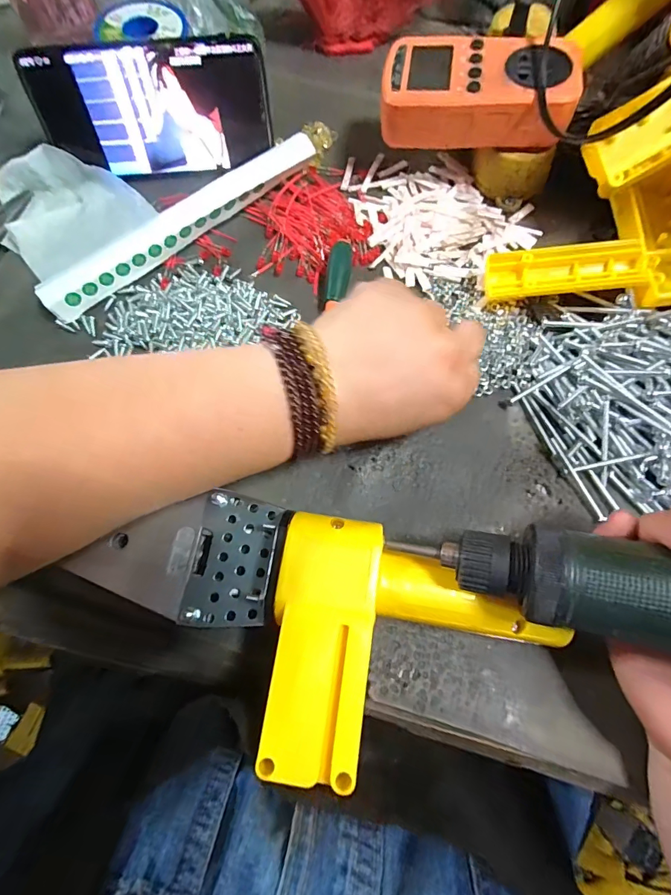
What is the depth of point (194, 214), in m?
0.286
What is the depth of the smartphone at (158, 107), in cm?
29.8
